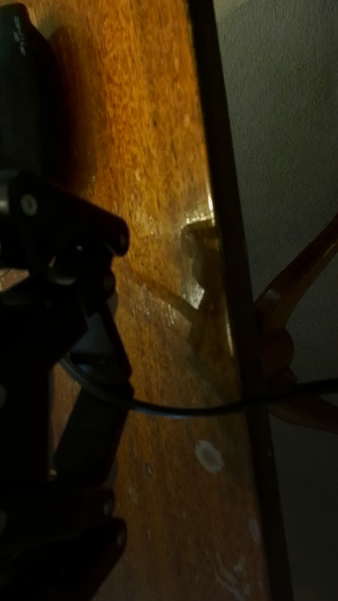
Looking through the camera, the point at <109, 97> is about 169 mm away.
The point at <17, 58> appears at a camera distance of 177 mm.
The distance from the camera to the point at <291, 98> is 818 mm.
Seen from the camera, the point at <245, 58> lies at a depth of 872 mm.
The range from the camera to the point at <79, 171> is 195 mm.
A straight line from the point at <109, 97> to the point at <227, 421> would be 158 mm long.
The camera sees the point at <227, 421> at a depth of 152 mm.
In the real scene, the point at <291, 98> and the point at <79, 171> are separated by 804 mm, point to point.
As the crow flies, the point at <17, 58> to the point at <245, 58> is 878 mm.
